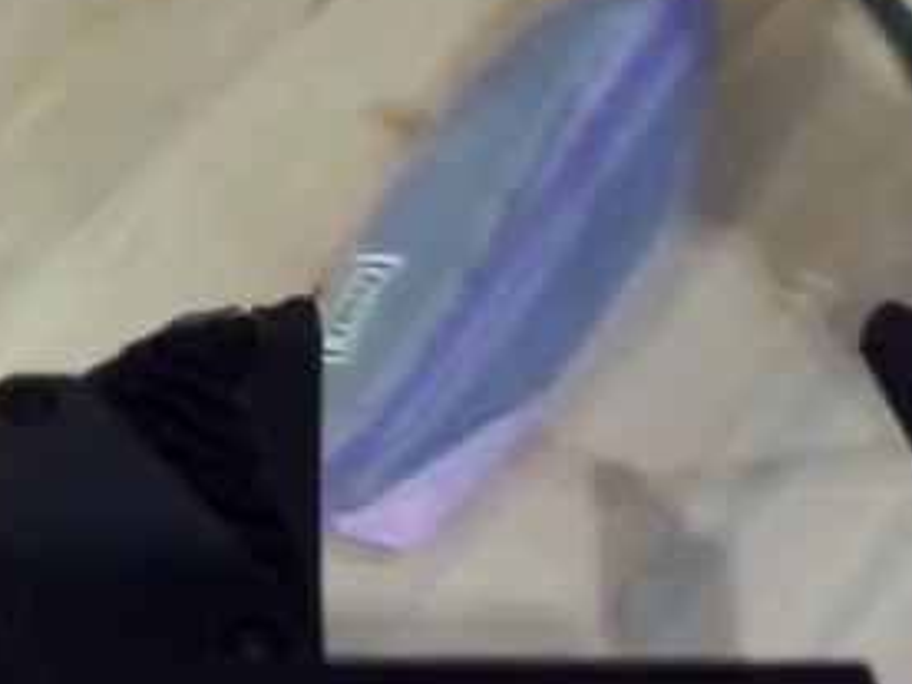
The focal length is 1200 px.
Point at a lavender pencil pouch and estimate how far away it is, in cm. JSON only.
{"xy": [533, 199], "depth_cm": 35.6}
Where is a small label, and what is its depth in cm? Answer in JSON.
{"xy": [378, 266], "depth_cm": 38.2}
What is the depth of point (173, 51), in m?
0.476
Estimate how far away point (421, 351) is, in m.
0.343
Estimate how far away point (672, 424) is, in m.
0.426
